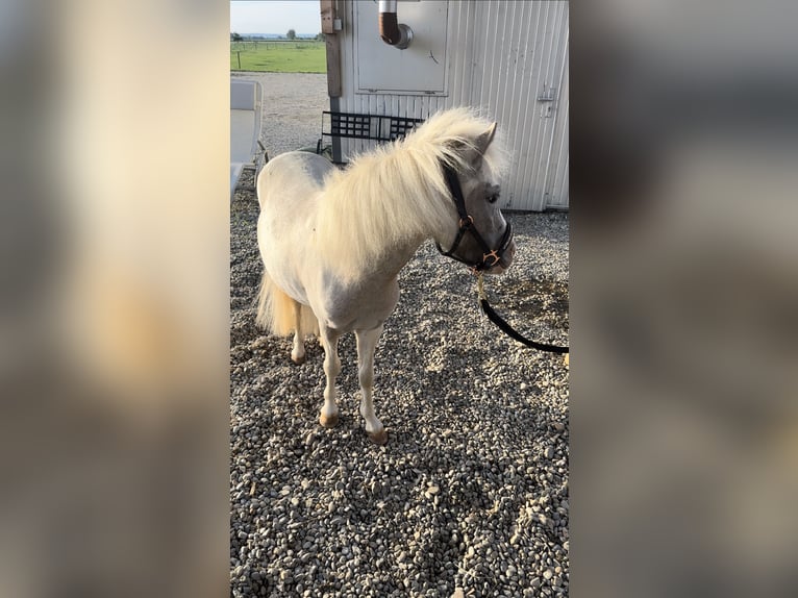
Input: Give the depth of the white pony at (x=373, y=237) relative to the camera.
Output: I'd say 1.68 meters.
